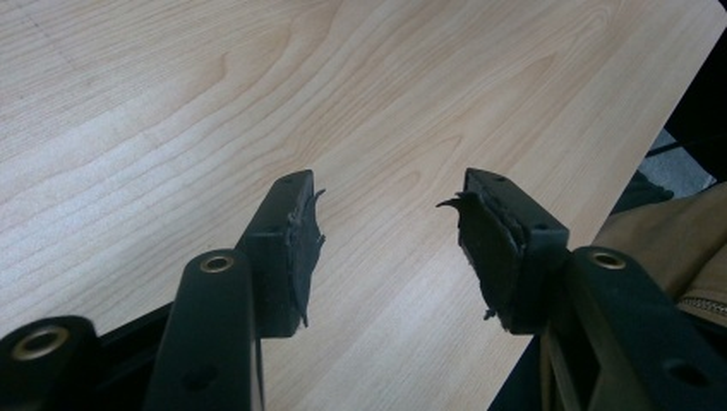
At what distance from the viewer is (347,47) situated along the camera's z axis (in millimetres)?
256

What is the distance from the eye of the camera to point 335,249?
8.31 inches

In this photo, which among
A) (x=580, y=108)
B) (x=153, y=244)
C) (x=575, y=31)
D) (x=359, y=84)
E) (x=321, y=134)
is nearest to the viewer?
(x=153, y=244)

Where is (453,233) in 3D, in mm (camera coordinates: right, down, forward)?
(58, 18, 239)

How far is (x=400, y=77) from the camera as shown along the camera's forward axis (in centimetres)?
26.3

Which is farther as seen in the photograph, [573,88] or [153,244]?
[573,88]

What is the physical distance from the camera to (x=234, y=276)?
0.072 m

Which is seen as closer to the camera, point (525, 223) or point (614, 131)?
point (525, 223)

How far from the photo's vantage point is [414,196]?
0.782 ft

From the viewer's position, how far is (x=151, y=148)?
0.194 m

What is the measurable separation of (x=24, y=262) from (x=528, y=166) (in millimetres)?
301

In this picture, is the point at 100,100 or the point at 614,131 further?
the point at 614,131

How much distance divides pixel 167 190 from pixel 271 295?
13.7 centimetres

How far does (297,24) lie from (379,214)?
5.48 inches

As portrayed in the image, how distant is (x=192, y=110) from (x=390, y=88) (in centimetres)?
12.8

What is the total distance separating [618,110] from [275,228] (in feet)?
1.212

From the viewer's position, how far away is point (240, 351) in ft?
0.180

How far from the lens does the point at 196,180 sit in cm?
19.7

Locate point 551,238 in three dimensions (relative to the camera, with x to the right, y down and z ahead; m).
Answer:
(0.039, 0.007, 0.076)

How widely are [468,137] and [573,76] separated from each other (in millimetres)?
144

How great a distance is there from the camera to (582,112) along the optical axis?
319mm

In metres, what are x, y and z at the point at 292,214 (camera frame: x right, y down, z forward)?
(-0.017, 0.002, 0.088)

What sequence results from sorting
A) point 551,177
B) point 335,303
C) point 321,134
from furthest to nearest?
1. point 551,177
2. point 321,134
3. point 335,303
